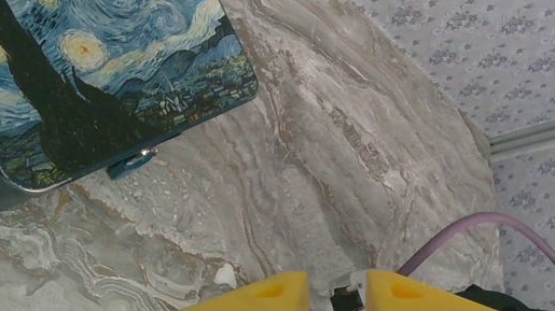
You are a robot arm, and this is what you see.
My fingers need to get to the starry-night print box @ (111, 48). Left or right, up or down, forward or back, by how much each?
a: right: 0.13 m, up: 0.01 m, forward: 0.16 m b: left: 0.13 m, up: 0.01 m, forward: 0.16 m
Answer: b
